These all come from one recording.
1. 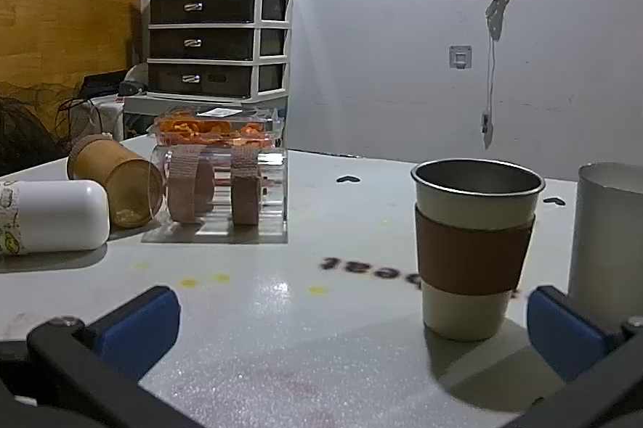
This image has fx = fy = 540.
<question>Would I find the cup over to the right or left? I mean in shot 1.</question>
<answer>right</answer>
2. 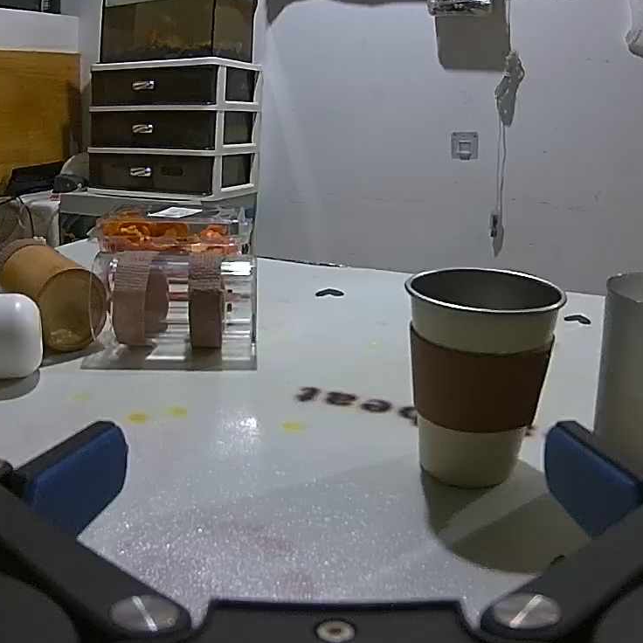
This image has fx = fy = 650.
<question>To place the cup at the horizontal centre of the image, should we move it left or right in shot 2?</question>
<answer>left</answer>
